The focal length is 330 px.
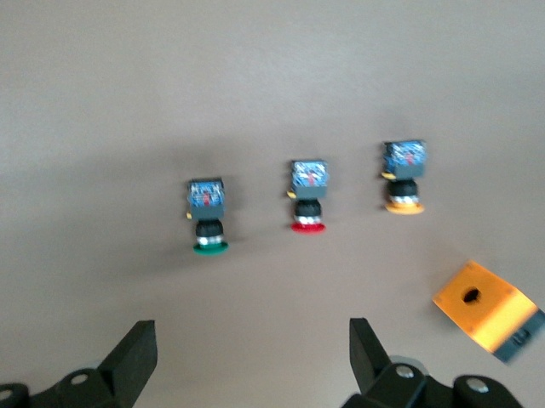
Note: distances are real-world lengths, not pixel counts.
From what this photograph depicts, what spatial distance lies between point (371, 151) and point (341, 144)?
0.04 m

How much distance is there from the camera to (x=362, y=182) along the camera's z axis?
372 millimetres

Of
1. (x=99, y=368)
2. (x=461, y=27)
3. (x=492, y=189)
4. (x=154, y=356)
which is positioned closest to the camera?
(x=99, y=368)

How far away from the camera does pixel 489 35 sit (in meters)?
0.34

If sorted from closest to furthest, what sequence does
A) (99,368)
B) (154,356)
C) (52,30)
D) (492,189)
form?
(99,368)
(154,356)
(52,30)
(492,189)

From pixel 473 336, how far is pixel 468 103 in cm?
25.4

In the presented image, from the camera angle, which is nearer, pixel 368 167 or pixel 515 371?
pixel 368 167

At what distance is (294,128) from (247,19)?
11.4 cm

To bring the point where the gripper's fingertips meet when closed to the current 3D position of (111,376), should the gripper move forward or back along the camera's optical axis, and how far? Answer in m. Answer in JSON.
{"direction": "back", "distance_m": 0.052}

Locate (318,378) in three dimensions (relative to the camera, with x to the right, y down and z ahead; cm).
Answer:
(5.9, 23.3, 43.9)

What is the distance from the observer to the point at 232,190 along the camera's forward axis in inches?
14.22

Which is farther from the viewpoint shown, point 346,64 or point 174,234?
point 174,234

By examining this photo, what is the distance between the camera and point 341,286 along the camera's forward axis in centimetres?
40.5

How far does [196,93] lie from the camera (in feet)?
1.08

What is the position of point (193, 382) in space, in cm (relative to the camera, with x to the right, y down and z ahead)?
(-10.4, 22.9, 42.1)

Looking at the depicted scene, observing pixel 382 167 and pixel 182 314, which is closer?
pixel 382 167

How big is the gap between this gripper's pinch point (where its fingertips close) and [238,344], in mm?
276

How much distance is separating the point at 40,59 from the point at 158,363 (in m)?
0.36

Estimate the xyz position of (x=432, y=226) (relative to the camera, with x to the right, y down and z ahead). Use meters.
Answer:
(0.190, 0.026, 0.395)

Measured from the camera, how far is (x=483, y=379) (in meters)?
0.10

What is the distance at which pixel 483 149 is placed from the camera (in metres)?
0.38

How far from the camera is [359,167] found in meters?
0.37

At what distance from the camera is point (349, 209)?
380 millimetres

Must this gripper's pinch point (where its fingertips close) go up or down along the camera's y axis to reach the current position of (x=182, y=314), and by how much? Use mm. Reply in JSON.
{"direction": "down", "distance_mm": 72}

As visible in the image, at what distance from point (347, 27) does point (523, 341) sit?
38.6 cm

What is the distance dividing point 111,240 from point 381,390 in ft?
1.12

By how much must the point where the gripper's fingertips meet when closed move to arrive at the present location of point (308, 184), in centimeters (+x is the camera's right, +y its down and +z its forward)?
(4.6, -8.1, 17.4)
